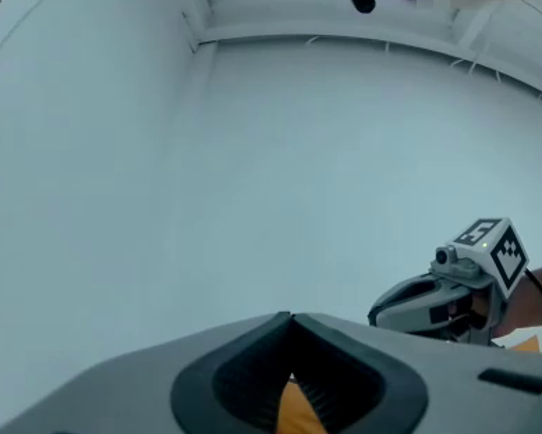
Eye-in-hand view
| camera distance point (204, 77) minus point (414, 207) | 30.8 centimeters |
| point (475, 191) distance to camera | 98.4 centimeters |
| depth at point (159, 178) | 118.4 centimeters |
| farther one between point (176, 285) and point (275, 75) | point (275, 75) |
